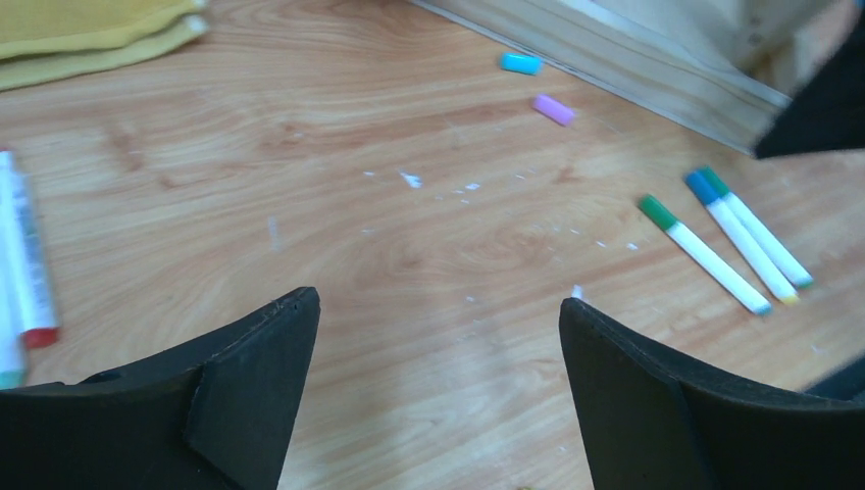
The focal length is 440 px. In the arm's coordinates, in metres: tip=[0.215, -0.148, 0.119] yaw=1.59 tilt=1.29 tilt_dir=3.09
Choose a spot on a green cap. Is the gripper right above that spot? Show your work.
Green cap: pixel (650, 204)
Going straight down, the gripper lands at: (392, 356)
Offset right in the image ≈ 0.183 m
Offset up in the image ≈ 0.120 m
Image right, in the arm's axes = (cos(yaw), sin(yaw)) = (cos(1.59), sin(1.59)) = (-0.019, 1.000)
Image up, in the arm's axes = (-sin(yaw), cos(yaw)) = (-1.000, -0.019)
Move = offset right × image right + offset up × image up = 0.183 × (-0.019, 1.000) + 0.120 × (-1.000, -0.019) = (-0.123, 0.181) m
Target = tip + move = (0.215, -0.148) + (-0.123, 0.181) = (0.092, 0.033) m
Distance to move = √((-0.123)² + 0.181²) = 0.219 m
Lined up (within 0.02 m)? 0.219 ≥ 0.02, so no
